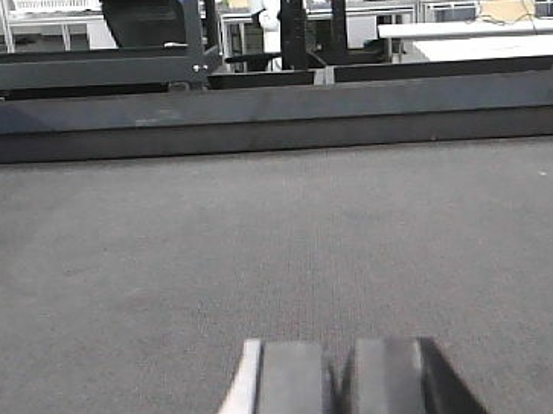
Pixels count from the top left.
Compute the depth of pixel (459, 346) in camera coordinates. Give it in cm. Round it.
47
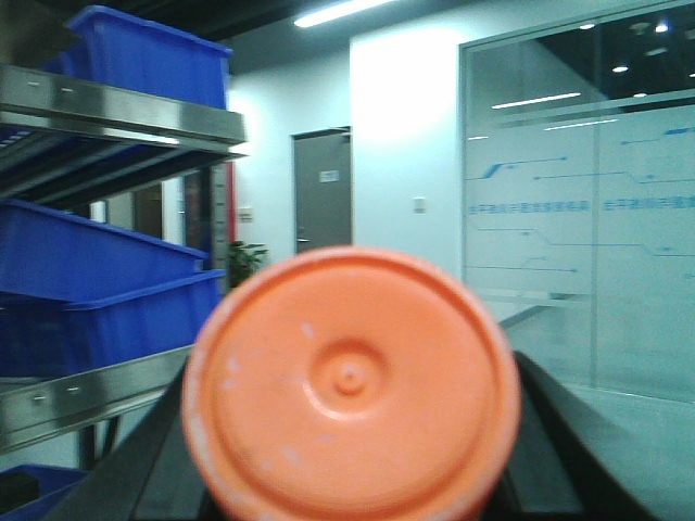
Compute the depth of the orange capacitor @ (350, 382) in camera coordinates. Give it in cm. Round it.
8
